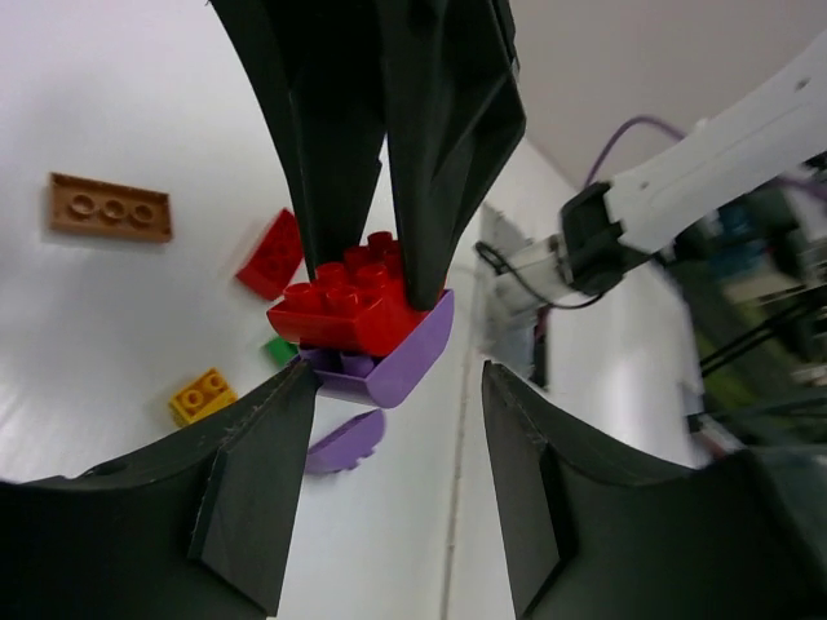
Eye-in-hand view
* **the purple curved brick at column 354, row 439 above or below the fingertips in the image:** below
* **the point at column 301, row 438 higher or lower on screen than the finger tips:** lower
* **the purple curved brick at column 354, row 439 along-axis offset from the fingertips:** 6.9 centimetres
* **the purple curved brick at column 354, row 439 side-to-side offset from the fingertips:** left by 3.5 centimetres
